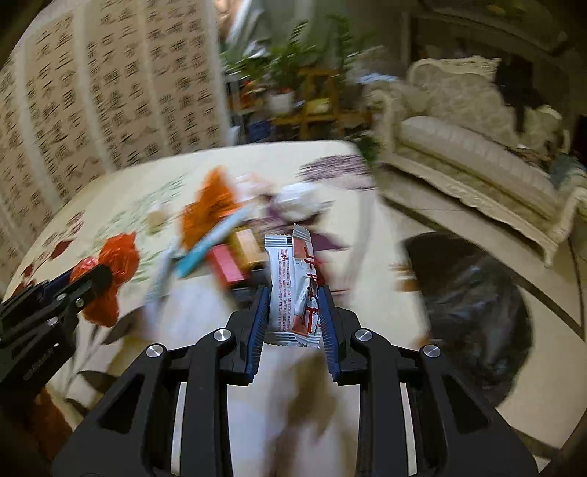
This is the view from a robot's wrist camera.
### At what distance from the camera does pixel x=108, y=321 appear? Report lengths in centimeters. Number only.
11.8

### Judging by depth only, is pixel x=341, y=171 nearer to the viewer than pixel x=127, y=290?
No.

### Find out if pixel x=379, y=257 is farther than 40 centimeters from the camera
No.

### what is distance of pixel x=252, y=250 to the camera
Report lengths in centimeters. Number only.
19.9

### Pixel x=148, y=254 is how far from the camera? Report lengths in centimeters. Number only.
23.5

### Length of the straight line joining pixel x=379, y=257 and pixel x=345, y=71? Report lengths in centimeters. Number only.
131.8

